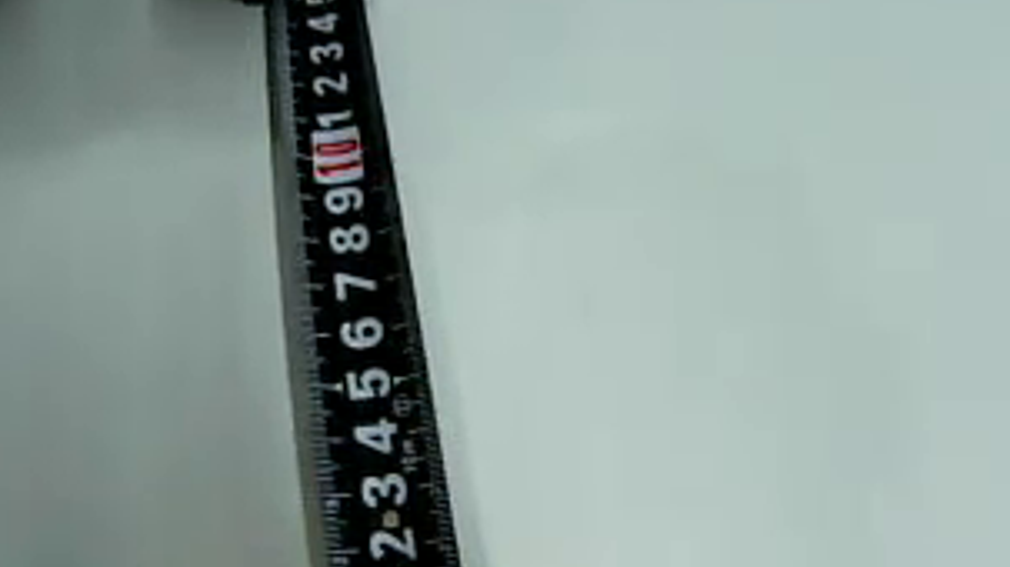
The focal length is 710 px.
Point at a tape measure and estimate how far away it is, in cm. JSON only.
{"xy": [371, 435], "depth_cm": 12.0}
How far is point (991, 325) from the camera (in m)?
0.146
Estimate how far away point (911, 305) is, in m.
0.148
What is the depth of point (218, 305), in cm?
14.6
